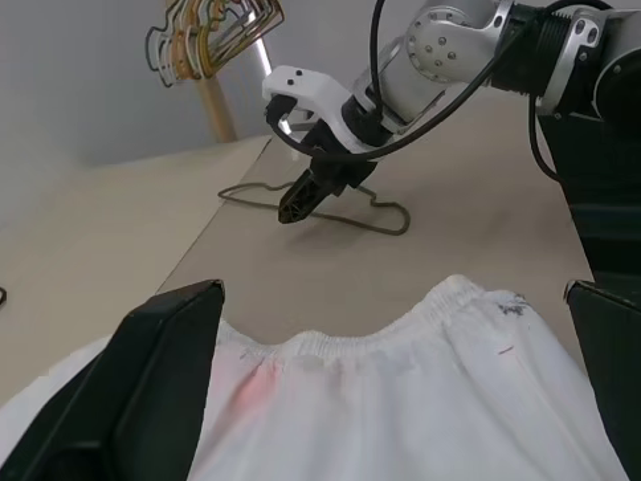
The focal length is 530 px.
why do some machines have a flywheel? it stores spinning energy so the machine runs more smoothly.
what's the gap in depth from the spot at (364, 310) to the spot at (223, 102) 474 mm.
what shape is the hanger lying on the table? it's a long, flattened triangle made of bent wire.
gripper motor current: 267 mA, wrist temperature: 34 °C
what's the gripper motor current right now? 267 mA
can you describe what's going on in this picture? a white and black robot arm is reaching over a tan table, with its gripper right by a wire hanger. a white garment with a gathered elastic waistband and a pinkish patch lies in front, between two dark gripper fingers. more hangers are hanging from a wooden stand in the back.
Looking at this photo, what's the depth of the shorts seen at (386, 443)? 279 mm.
